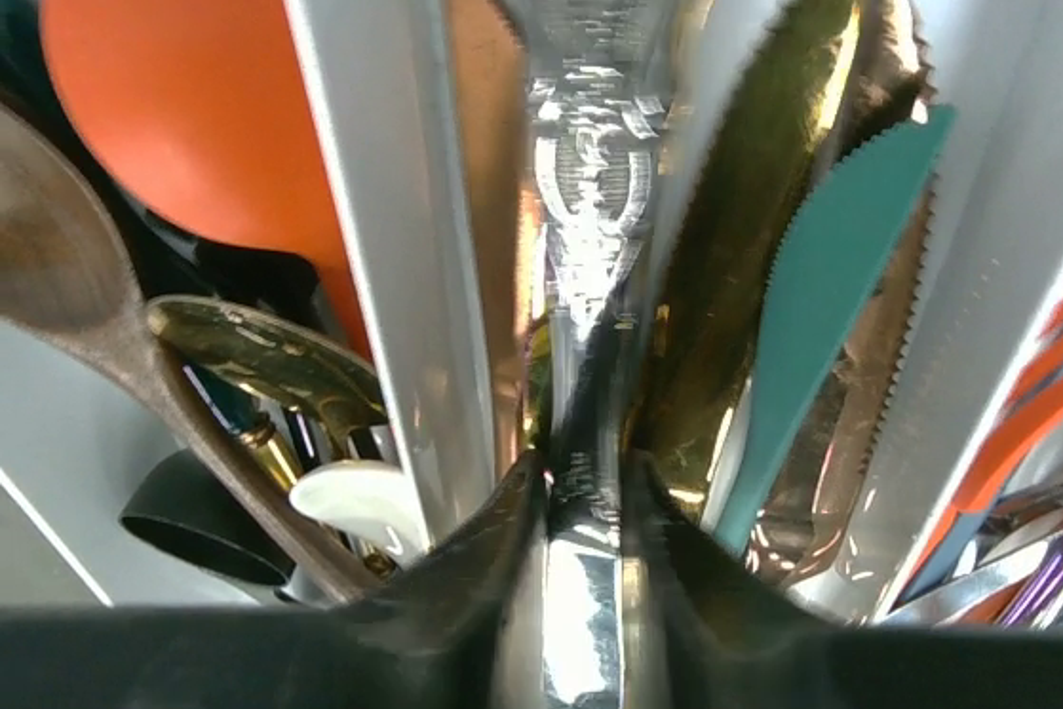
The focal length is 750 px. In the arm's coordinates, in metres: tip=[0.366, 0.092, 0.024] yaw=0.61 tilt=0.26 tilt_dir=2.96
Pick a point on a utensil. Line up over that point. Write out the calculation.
Utensil: at (69, 291)
Going straight down, the gripper lands at: (589, 464)
Gap right in the image ≈ -0.075 m
Gap up in the image ≈ 0.046 m
Image right, in the arm's axes = (cos(yaw), sin(yaw)) = (cos(0.61), sin(0.61)) = (0.820, 0.573)
Image up, in the arm's axes = (-sin(yaw), cos(yaw)) = (-0.573, 0.820)
Move = gap right · image right + gap up · image up = -0.075 · (0.820, 0.573) + 0.046 · (-0.573, 0.820) = (-0.088, -0.005) m
New position = tip + move = (0.366, 0.092) + (-0.088, -0.005) = (0.278, 0.087) m
Length of the move = √((-0.088)² + (-0.005)²) = 0.088 m
Lined up before moving (within 0.02 m)? 0.088 ≥ 0.02, so no
